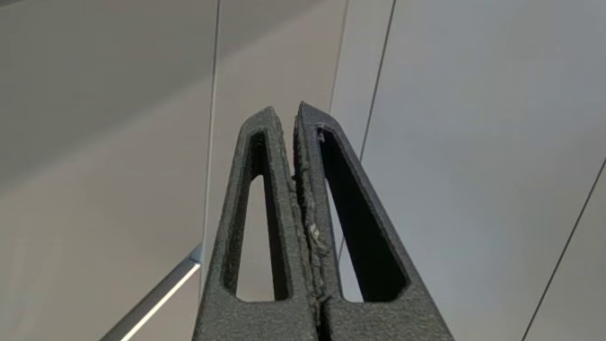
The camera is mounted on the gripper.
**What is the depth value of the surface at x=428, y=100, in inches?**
~33.5 in

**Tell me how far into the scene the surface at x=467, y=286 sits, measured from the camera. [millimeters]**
~977 mm

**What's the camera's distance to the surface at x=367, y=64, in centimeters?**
~86.1 cm

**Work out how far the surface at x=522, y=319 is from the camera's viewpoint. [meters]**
~0.962 m

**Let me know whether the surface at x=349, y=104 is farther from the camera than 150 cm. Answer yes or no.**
No

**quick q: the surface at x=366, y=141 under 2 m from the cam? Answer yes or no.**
Yes

